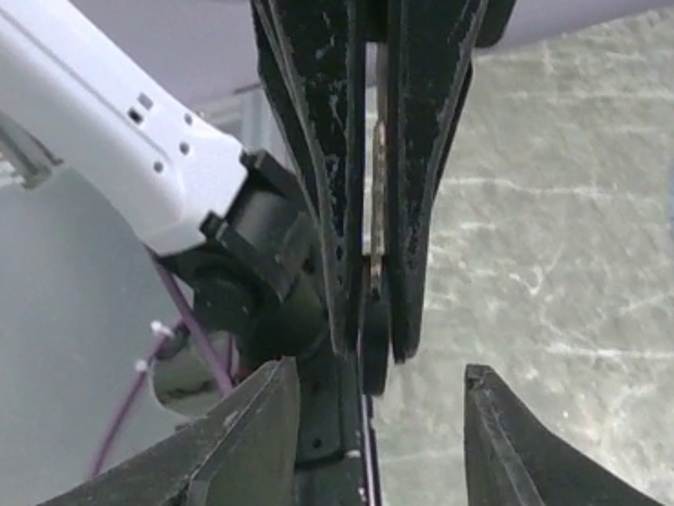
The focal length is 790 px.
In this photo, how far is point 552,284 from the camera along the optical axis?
0.523m

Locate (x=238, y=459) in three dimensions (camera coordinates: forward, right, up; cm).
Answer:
(9.9, -1.2, -2.6)

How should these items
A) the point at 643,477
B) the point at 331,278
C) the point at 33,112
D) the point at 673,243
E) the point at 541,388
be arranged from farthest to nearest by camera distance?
the point at 673,243 > the point at 541,388 > the point at 643,477 > the point at 33,112 > the point at 331,278

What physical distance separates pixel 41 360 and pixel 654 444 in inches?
17.65

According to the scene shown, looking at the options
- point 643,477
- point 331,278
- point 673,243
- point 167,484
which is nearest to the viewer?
point 167,484

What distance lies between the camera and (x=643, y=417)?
44.5 cm

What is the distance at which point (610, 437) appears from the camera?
444mm

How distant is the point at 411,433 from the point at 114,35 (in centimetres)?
44.3

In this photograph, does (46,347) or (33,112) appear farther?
(46,347)

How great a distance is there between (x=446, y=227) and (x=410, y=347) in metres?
0.426

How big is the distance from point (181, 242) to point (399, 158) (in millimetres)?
303

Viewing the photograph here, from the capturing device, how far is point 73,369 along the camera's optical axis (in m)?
0.604

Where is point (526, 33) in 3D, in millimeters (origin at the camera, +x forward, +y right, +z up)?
(709, 172, 197)

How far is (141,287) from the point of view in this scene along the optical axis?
2.084 ft

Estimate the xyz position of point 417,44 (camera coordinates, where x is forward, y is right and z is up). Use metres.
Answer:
(0.140, 0.014, 0.037)

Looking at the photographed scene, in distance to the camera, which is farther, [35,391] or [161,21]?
[161,21]

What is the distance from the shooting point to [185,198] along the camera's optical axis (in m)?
0.421

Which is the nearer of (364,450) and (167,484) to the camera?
(167,484)

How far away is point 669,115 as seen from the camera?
58.2cm

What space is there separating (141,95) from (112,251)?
28.8 cm

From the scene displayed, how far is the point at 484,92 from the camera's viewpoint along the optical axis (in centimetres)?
66.3

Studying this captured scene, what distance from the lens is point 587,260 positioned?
0.525 m

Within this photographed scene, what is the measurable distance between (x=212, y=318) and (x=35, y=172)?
37.5 centimetres
